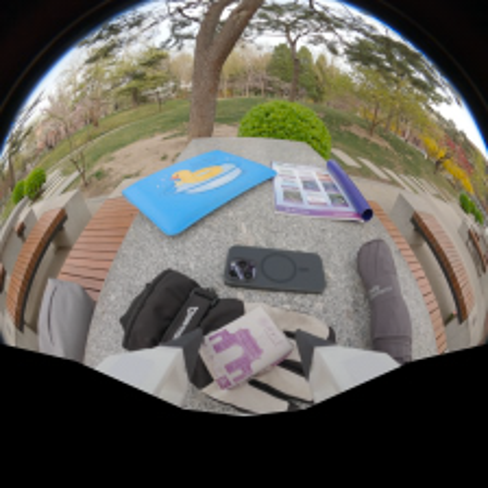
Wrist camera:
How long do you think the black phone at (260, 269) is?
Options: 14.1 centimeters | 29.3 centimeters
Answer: 14.1 centimeters
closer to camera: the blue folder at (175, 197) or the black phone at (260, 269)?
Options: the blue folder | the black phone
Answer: the black phone
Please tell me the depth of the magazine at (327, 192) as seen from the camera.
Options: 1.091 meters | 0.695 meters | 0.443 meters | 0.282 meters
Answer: 0.443 meters
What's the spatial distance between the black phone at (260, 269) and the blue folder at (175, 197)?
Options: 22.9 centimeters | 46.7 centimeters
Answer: 22.9 centimeters
